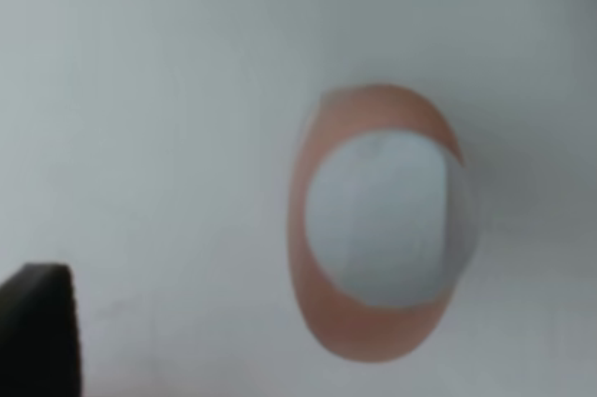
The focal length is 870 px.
| gripper tip distance to the bottle at (379, 228) | 3.6 cm |
